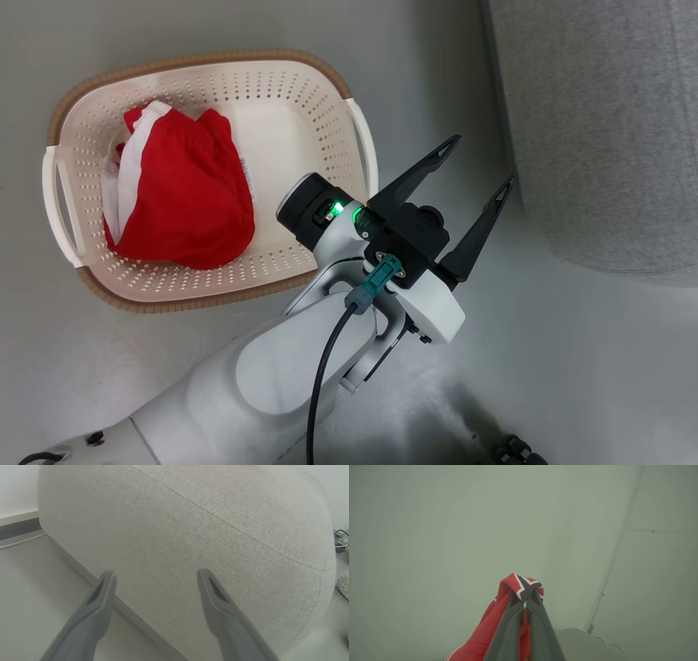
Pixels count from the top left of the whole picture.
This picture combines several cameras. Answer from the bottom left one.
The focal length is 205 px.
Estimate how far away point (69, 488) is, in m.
0.362
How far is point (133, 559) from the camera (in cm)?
32.6
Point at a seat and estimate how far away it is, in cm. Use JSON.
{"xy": [185, 526], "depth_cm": 26.9}
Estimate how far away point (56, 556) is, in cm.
58.9
